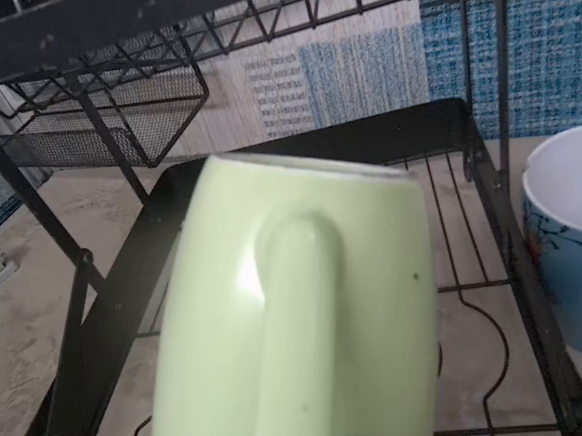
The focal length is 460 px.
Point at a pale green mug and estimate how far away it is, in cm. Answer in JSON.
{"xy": [300, 319], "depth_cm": 9.1}
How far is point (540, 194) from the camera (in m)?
0.247
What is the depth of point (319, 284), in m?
0.094
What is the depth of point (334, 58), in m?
0.482
